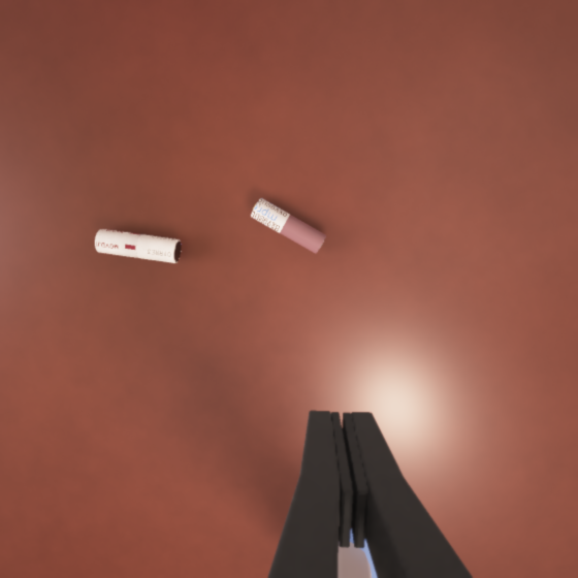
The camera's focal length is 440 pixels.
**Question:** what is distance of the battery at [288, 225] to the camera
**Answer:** The battery at [288, 225] sits 37.4 cm from the camera.

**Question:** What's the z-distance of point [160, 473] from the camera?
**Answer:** The range from the camera to point [160, 473] is 45.3 cm.

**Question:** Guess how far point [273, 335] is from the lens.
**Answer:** Measured from the camera, point [273, 335] is 41.5 cm away.

